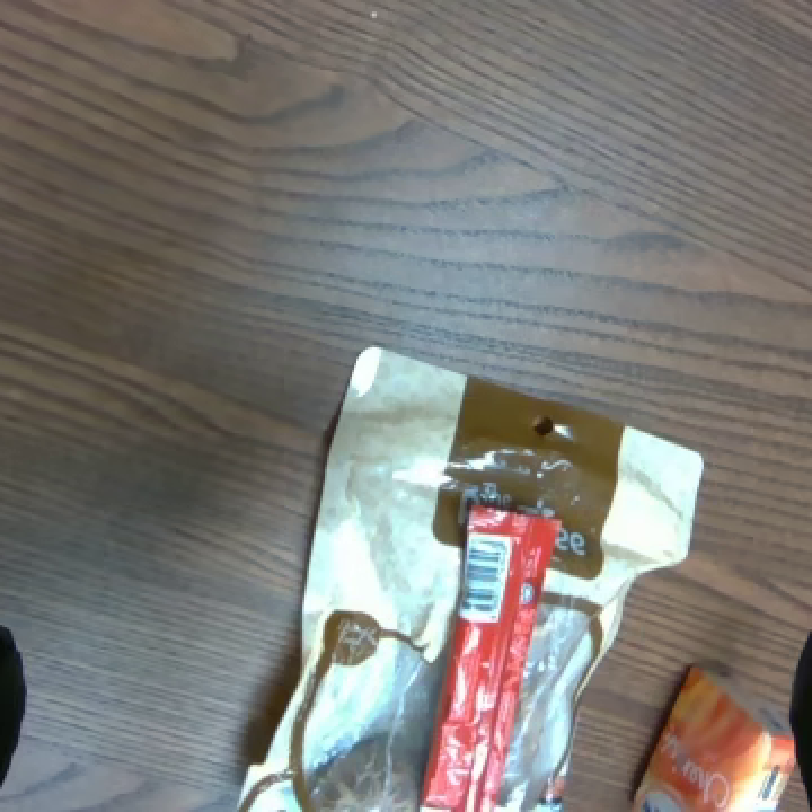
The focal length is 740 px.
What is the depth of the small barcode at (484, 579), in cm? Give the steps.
Real size ≈ 3.3 cm
Endpoints: (480, 622), (490, 534)
Size in pixels = sqrt((490 - 480)^2 + (622 - 534)^2) = 89 px
Distance from the camera = focal length * real size / size in pixels = 740 * 3.3 / 89 = 27.4 cm
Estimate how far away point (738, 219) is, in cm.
29.7
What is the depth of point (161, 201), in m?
0.260
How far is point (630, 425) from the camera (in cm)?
30.4
